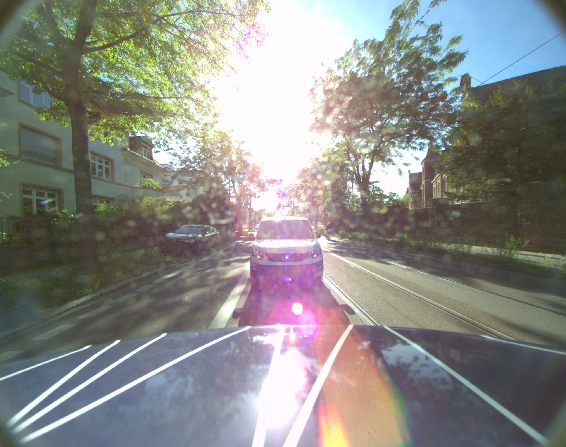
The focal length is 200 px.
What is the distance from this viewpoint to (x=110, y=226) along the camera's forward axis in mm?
9965

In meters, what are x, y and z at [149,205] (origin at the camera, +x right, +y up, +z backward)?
(-11.94, 1.81, -17.64)

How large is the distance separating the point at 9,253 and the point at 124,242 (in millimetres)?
4724

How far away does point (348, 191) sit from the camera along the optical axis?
2676 inches

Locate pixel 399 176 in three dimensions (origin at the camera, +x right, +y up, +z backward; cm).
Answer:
(1010, 428, -1746)

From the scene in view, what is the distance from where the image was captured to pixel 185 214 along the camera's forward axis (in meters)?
22.5

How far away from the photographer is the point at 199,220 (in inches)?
1066

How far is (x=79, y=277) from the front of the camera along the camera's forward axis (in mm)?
5126

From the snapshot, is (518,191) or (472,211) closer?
(518,191)

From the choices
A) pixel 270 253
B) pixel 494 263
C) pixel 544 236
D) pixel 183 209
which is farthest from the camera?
pixel 183 209

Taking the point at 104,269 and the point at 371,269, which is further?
the point at 371,269

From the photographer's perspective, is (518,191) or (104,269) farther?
(518,191)

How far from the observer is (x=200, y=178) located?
15.3m

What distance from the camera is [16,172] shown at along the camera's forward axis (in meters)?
10.3

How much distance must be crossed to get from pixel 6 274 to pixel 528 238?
730 inches

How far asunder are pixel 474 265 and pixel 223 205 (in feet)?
94.0

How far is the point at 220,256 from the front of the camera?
35.8 feet

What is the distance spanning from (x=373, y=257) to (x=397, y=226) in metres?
9.27

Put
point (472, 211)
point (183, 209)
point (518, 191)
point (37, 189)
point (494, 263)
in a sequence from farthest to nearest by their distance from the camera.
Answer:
point (183, 209) → point (37, 189) → point (472, 211) → point (518, 191) → point (494, 263)

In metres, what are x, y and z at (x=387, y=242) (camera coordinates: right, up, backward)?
(6.41, -1.06, -12.28)

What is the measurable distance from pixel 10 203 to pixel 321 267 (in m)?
15.8

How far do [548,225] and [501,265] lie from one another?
3.65m

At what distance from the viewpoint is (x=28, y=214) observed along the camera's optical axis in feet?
35.1
